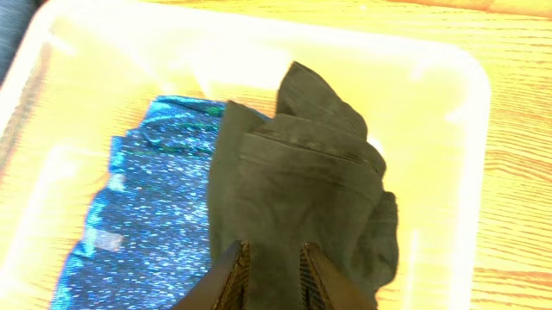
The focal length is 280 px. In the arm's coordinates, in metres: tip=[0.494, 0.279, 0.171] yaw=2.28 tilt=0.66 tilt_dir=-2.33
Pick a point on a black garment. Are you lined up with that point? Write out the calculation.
Black garment: pixel (297, 194)
Spot straight below the gripper: (283, 239)
Offset right in the image ≈ 0.009 m
Offset up in the image ≈ 0.027 m
Image right, in the arm's axes = (cos(yaw), sin(yaw)) = (cos(2.28), sin(2.28)) = (-0.651, 0.759)
Image up, in the arm's axes = (-sin(yaw), cos(yaw)) = (-0.759, -0.651)
Move = offset right × image right + offset up × image up = 0.009 × (-0.651, 0.759) + 0.027 × (-0.759, -0.651) = (-0.026, -0.011) m
New position = tip + move = (0.494, 0.279) + (-0.026, -0.011) = (0.468, 0.268) m
Length of the move = √((-0.026)² + (-0.011)²) = 0.028 m
Lined up (within 0.02 m)? 0.028 ≥ 0.02, so no
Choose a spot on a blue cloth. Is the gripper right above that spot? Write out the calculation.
Blue cloth: pixel (139, 261)
Spot straight below the gripper: (283, 239)
Offset right in the image ≈ -0.106 m
Offset up in the image ≈ -0.019 m
Image right, in the arm's axes = (cos(yaw), sin(yaw)) = (cos(2.28), sin(2.28)) = (-0.651, 0.759)
Image up, in the arm's axes = (-sin(yaw), cos(yaw)) = (-0.759, -0.651)
Move = offset right × image right + offset up × image up = -0.106 × (-0.651, 0.759) + (-0.019) × (-0.759, -0.651) = (0.083, -0.068) m
New position = tip + move = (0.494, 0.279) + (0.083, -0.068) = (0.577, 0.211) m
Length of the move = √(0.083² + (-0.068)²) = 0.107 m
Lined up (within 0.02 m)? 0.107 ≥ 0.02, so no
